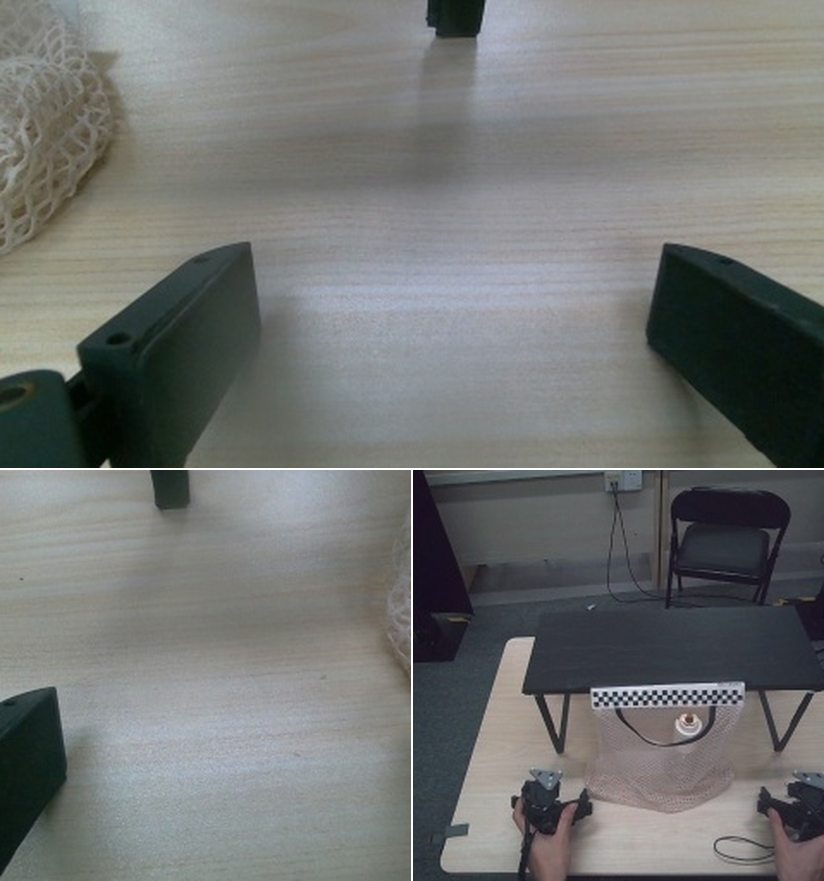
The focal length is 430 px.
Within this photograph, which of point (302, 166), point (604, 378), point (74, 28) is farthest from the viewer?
point (74, 28)

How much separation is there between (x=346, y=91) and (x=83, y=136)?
0.239 ft

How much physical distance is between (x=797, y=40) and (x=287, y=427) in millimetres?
196

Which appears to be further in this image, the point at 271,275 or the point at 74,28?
the point at 74,28

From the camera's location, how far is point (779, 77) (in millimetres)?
135

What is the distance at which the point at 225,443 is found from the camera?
0.284 ft

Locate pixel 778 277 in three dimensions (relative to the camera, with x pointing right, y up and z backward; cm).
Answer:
(9.0, -1.1, -10.4)

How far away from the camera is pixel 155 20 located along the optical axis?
0.15 metres

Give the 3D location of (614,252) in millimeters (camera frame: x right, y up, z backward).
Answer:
(51, -5, -107)

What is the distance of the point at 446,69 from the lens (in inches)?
5.34

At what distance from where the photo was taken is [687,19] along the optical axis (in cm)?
14.8

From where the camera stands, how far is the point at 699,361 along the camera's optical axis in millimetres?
75

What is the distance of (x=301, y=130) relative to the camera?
0.12m

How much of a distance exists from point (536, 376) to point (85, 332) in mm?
102

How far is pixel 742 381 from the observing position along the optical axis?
2.66 inches

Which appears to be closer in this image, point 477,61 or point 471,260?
point 471,260

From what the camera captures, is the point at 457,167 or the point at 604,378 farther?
the point at 457,167

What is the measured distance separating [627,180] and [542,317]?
0.05 m

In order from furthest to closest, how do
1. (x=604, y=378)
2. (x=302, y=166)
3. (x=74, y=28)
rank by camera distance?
1. (x=74, y=28)
2. (x=302, y=166)
3. (x=604, y=378)

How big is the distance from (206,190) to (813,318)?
0.417ft

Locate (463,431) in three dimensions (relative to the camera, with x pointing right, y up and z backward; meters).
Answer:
(0.011, -0.041, -0.088)

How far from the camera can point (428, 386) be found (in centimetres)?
9.2

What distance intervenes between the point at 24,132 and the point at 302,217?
66 mm
